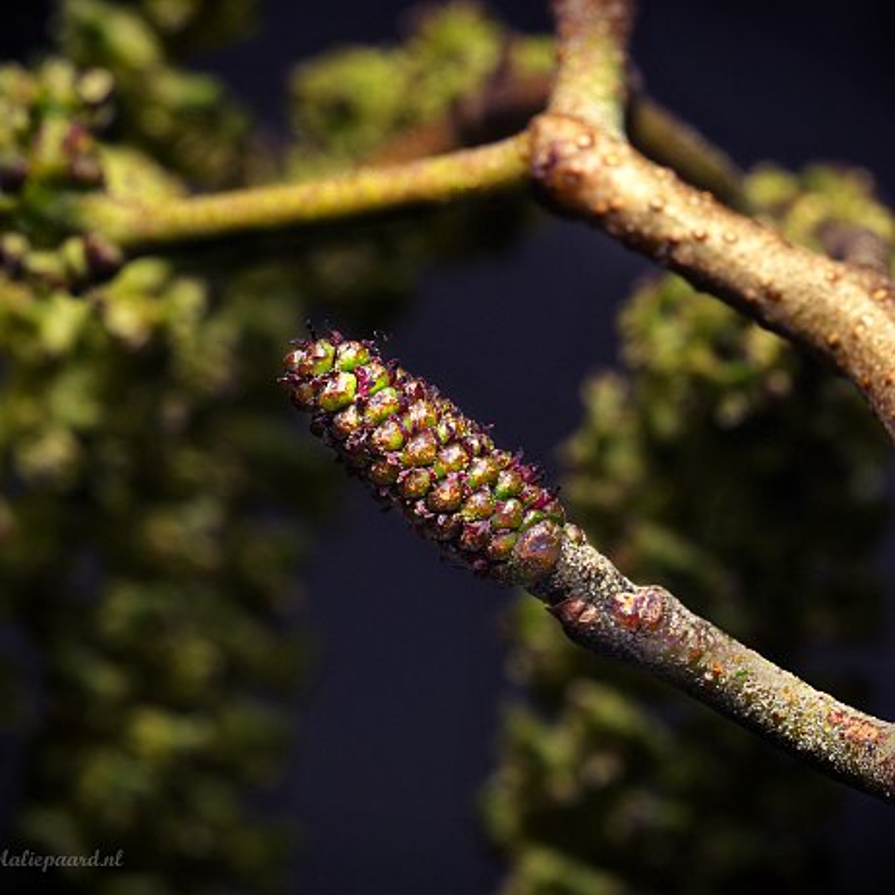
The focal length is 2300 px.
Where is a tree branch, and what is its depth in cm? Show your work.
Location: (308, 200)
Edges: (84, 227), (525, 165)
Apparent span = √((525 − 84)² + (227 − 165)²) = 445 px
Physical span ≈ 1.6 cm
Depth = focal length × physical span ÷ apparent span = 2300 × 1.6 ÷ 445 = 8.3 cm
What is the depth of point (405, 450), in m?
0.062
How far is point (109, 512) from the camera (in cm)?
10.9
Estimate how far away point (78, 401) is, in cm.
10.3
